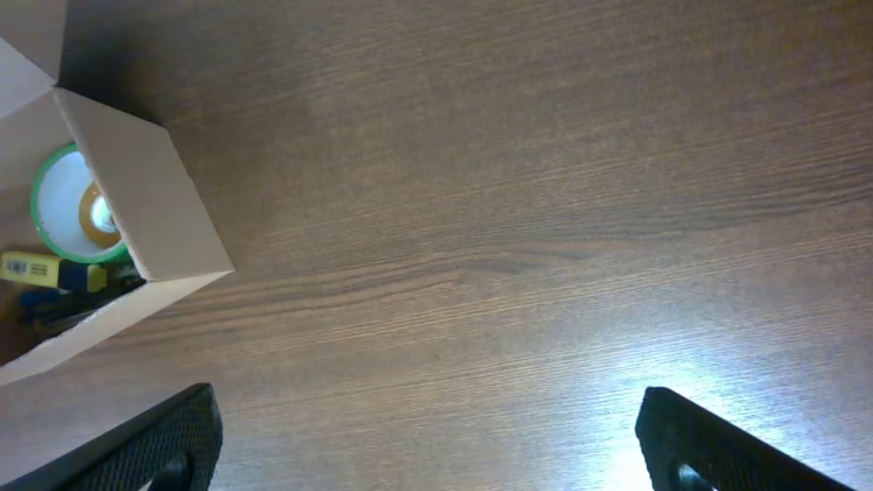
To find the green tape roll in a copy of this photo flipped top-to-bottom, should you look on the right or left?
left
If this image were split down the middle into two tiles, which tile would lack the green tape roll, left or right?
right
